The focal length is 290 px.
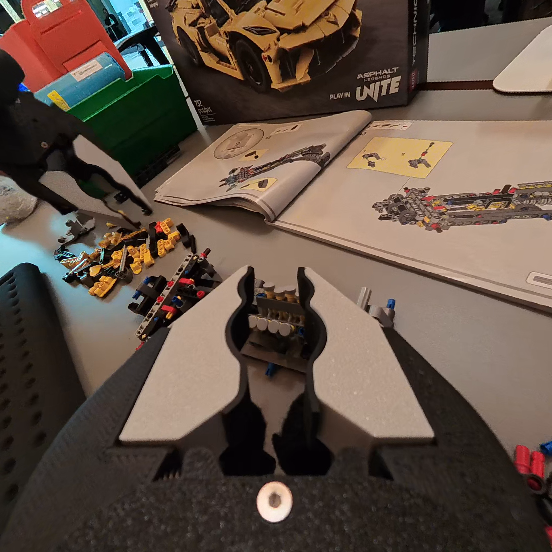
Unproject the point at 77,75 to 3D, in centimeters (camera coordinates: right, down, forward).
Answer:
(-67.1, -67.2, 106.6)

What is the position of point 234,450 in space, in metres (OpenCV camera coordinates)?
(-0.025, 0.106, 0.168)

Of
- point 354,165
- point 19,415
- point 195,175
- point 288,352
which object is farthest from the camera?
point 195,175

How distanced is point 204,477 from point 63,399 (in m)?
0.239

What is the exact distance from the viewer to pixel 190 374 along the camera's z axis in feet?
0.251

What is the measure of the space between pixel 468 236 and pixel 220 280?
0.671 feet

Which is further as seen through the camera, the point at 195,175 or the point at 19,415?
the point at 195,175

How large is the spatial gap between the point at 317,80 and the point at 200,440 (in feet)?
1.501

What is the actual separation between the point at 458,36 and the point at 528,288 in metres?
0.466

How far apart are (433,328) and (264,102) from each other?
1.441 feet

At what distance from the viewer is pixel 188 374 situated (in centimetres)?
7.7

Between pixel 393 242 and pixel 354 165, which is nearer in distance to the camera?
pixel 393 242

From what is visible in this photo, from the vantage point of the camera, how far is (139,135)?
1.744ft

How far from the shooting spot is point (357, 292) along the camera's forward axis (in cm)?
21.5

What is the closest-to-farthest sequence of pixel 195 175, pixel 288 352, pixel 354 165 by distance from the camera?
pixel 288 352, pixel 354 165, pixel 195 175

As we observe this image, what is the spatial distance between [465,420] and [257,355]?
0.489ft

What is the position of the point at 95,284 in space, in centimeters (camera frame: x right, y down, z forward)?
(-20.8, 1.1, 34.0)

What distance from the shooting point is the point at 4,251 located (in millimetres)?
530

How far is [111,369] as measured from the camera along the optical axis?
9.87 inches

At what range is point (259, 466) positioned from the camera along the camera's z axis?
158mm

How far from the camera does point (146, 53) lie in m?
1.833

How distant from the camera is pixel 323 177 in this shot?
326 mm
